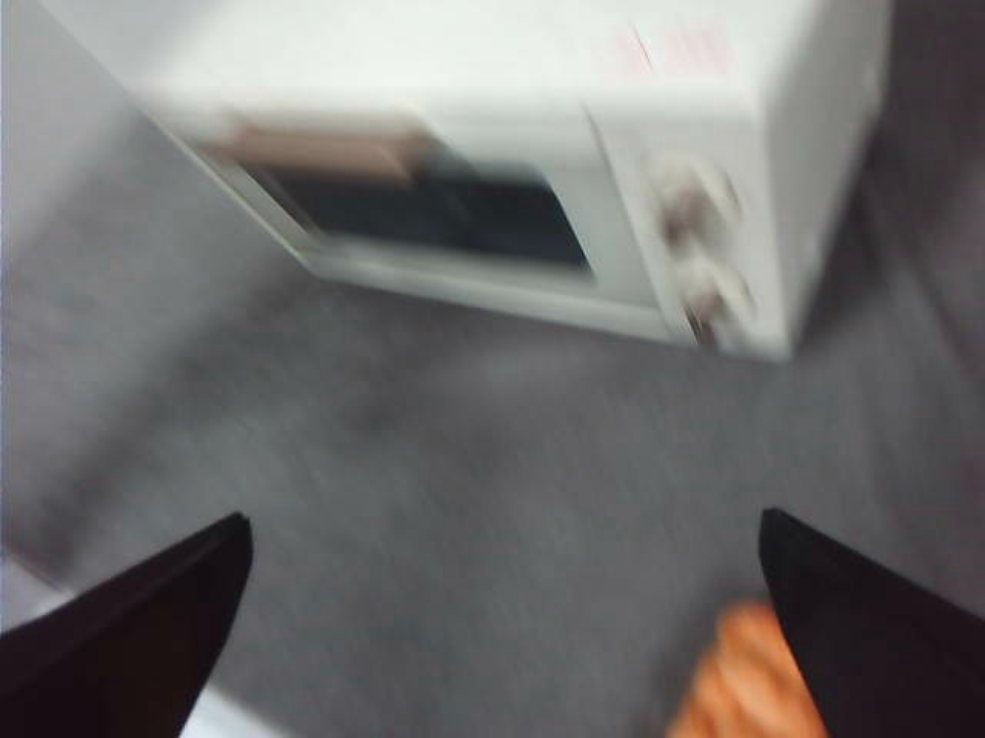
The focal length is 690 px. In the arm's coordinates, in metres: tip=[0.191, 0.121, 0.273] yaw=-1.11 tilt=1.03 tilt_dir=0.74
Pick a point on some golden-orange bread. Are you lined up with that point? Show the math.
Golden-orange bread: pixel (750, 692)
Spot straight below the gripper: (727, 713)
Offset right in the picture ~ 0.012 m
Offset up in the picture ~ 0.008 m
Picture right, in the arm's axes = (cos(yaw), sin(yaw)) = (cos(-1.11), sin(-1.11)) = (0.445, -0.896)
Picture up, in the arm's axes = (-sin(yaw), cos(yaw)) = (0.896, 0.445)
Move = offset right * picture right + offset up * picture up = 0.012 * (0.445, -0.896) + 0.008 * (0.896, 0.445) = (0.013, -0.007) m
Target = tip + move = (0.191, 0.121) + (0.013, -0.007) = (0.204, 0.114) m
Distance to move = sqrt(0.013**2 + (-0.007)**2) = 0.015 m
Lined up (within 0.02 m)? 0.015 < 0.02, so yes
